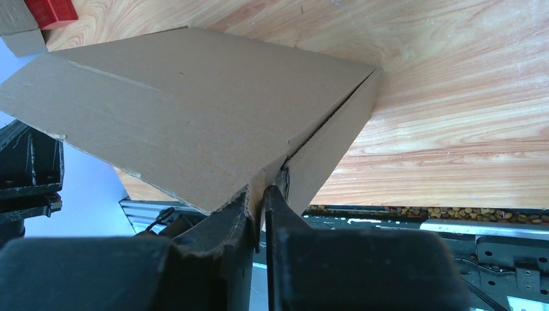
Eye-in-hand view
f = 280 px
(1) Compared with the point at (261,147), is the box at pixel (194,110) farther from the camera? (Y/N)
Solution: Y
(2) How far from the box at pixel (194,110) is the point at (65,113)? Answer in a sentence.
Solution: distance from the point at (65,113) to the box at pixel (194,110) is roughly 7.7 cm
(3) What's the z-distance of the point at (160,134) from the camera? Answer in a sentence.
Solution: Relative to the camera, the point at (160,134) sits at a depth of 14.8 cm.
